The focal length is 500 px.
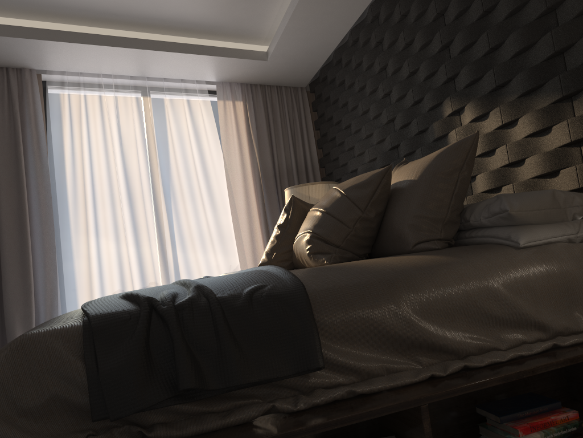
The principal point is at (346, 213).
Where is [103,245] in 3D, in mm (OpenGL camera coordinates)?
(-2005, -260, -4137)

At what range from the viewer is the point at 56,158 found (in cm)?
407

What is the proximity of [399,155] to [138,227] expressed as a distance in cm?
232

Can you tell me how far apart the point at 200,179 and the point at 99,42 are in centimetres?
141

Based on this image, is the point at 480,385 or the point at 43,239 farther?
the point at 43,239

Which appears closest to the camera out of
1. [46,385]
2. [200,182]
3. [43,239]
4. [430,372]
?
[46,385]

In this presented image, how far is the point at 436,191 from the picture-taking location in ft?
6.83

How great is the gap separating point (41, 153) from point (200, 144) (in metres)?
1.29

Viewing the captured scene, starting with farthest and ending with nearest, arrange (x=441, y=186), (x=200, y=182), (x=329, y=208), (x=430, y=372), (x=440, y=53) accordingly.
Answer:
(x=200, y=182), (x=440, y=53), (x=329, y=208), (x=441, y=186), (x=430, y=372)

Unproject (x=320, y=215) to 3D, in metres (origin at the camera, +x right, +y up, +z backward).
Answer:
(-0.12, -0.01, -2.22)

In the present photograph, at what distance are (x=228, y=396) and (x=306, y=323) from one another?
0.27m

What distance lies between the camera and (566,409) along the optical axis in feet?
5.04

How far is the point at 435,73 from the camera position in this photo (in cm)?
310

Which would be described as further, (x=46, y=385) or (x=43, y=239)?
(x=43, y=239)

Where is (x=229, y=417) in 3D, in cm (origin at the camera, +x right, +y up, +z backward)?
(-29, -50, -122)

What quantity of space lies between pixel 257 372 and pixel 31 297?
127 inches

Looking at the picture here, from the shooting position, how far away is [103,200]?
13.8 feet

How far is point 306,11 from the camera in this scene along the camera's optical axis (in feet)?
12.2

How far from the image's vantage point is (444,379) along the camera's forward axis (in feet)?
4.64

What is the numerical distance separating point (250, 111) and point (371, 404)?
13.5ft

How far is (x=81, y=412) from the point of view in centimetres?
116

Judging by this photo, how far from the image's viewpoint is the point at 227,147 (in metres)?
4.79

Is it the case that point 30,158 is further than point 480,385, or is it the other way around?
point 30,158
